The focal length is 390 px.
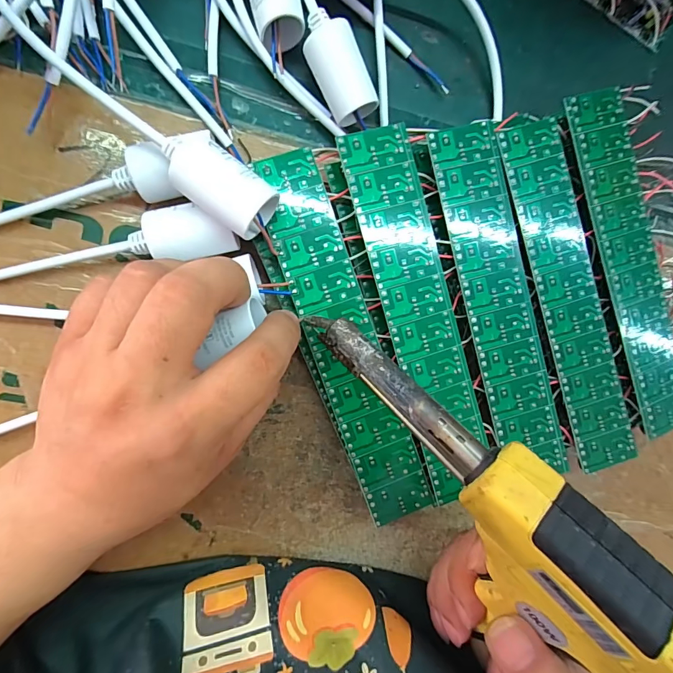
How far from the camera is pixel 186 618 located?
0.200 m

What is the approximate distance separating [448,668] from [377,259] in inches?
8.12

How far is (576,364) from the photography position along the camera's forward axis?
22.4 centimetres

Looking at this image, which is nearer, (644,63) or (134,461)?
(134,461)

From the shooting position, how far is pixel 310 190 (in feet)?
0.665

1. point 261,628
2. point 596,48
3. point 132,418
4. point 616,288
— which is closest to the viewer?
point 132,418

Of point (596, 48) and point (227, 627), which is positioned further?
point (596, 48)

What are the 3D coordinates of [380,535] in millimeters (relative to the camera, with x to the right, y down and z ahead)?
(28, 126, 244)

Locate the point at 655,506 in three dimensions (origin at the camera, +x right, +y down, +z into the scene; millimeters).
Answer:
(227, 121, 272)

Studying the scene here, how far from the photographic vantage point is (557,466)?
0.223 m

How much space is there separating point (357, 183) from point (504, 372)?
0.132m

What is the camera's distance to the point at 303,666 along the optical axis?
0.186 meters

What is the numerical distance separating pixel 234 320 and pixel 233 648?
0.531 ft

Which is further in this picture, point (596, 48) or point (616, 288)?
point (596, 48)

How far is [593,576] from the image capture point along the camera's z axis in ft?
0.392

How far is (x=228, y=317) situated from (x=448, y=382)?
12.2 centimetres

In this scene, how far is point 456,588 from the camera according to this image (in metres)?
0.195

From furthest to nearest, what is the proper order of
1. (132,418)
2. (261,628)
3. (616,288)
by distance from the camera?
(616,288) → (261,628) → (132,418)

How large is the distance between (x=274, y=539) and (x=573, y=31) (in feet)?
1.241

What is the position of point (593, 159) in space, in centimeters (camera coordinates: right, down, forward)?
(14.5, -10.0, 21.7)

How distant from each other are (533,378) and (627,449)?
0.076m

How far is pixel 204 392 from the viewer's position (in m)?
0.142

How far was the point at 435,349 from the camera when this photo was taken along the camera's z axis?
21.1 cm
